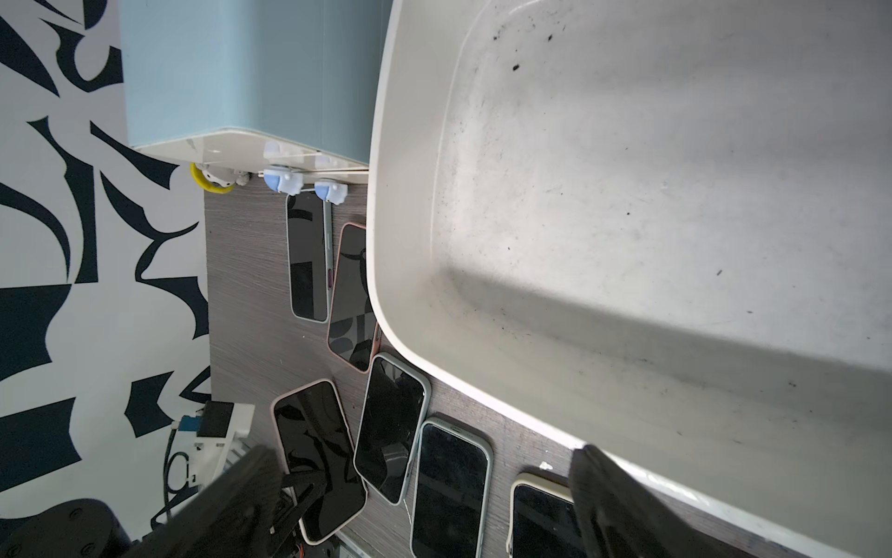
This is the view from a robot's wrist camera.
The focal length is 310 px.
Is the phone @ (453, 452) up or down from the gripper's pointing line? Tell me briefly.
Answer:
Move down.
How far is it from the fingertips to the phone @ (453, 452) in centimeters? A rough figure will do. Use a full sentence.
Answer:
The distance separating the phone @ (453, 452) from the fingertips is 24 cm.
